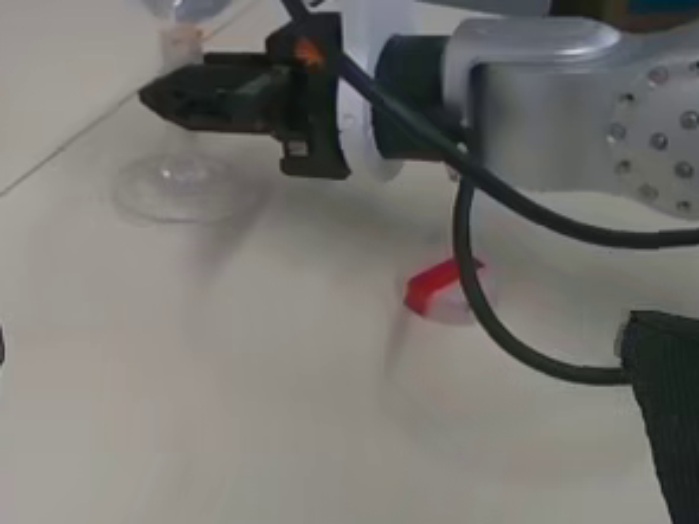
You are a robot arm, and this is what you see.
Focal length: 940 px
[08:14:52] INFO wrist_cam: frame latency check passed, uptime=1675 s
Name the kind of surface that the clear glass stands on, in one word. Table
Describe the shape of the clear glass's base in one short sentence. The base is round and flat, like a disc.
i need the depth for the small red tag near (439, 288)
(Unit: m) 0.363 m
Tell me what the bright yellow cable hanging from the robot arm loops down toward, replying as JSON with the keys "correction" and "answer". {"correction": "The cable is black or dark grey, not bright yellow.", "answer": "It loops down toward a dark, fabric-like object at the lower right."}
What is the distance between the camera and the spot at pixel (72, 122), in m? 0.477 m
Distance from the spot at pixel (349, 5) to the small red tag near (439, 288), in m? 0.110 m
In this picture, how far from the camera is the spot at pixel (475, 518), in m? 0.281 m
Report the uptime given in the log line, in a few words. 1675 s
